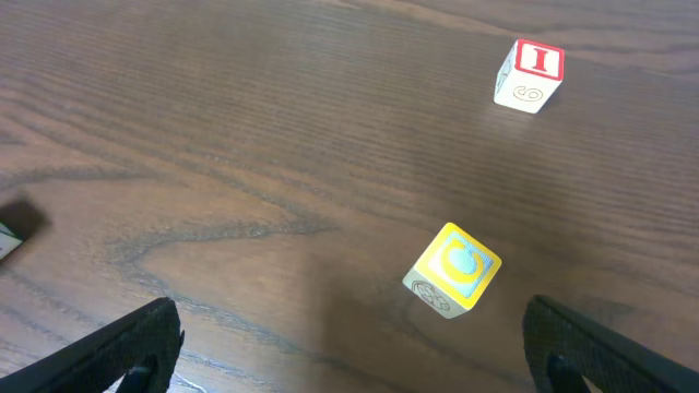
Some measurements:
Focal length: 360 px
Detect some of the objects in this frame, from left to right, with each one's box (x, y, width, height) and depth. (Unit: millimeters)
yellow letter block: [403, 223, 98, 96]; 156 mm
red and white block: [494, 39, 71, 75]; 211 mm

